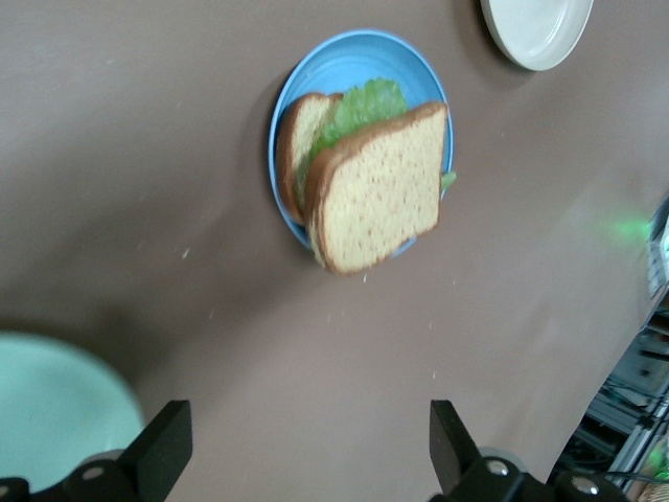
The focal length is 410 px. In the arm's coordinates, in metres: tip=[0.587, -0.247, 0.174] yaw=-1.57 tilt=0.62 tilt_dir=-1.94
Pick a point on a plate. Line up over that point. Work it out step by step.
Plate: pixel (351, 58)
Spot straight below the gripper: (190, 277)
Error right in the image ≈ 0.150 m
Error up in the image ≈ 0.167 m
Image right, in the arm's axes = (cos(yaw), sin(yaw)) = (cos(-1.57), sin(-1.57)) = (0.001, -1.000)
Image up, in the arm's axes = (-sin(yaw), cos(yaw)) = (1.000, 0.001)
Move = error right × image right + error up × image up = 0.150 × (0.001, -1.000) + 0.167 × (1.000, 0.001) = (0.167, -0.150) m
New position = tip + move = (0.587, -0.247) + (0.167, -0.150) = (0.754, -0.397) m
Length of the move = √(0.167² + (-0.150)²) = 0.224 m
Lined up to begin with (within 0.02 m)? 0.224 ≥ 0.02, so no
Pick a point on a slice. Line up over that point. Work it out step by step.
Slice: pixel (372, 185)
Spot straight below the gripper: (190, 277)
Error right in the image ≈ 0.125 m
Error up in the image ≈ 0.068 m
Image right, in the arm's axes = (cos(yaw), sin(yaw)) = (cos(-1.57), sin(-1.57)) = (0.001, -1.000)
Image up, in the arm's axes = (-sin(yaw), cos(yaw)) = (1.000, 0.001)
Move = error right × image right + error up × image up = 0.125 × (0.001, -1.000) + 0.068 × (1.000, 0.001) = (0.068, -0.125) m
New position = tip + move = (0.587, -0.247) + (0.068, -0.125) = (0.655, -0.372) m
Length of the move = √(0.068² + (-0.125)²) = 0.142 m
Lined up to begin with (within 0.02 m)? 0.142 ≥ 0.02, so no
